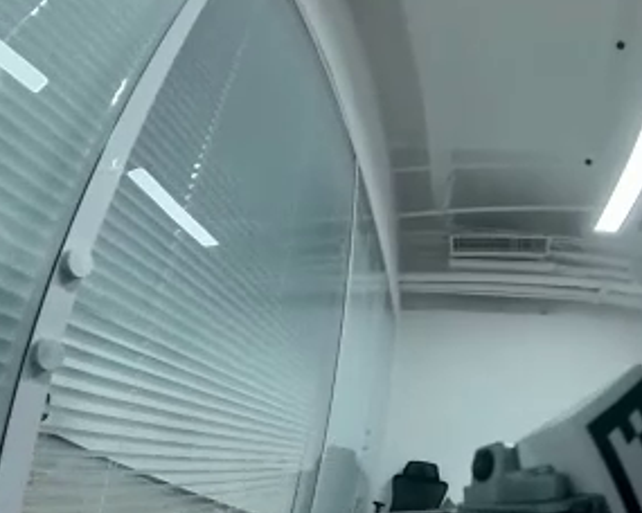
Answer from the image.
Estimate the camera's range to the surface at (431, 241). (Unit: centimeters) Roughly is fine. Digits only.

432

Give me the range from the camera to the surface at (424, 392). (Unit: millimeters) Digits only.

3606

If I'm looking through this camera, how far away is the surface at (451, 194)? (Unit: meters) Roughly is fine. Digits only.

3.88

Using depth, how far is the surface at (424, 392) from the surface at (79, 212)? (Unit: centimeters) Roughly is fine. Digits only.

386

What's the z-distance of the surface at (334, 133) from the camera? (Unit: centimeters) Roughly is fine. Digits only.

169

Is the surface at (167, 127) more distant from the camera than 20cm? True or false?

true

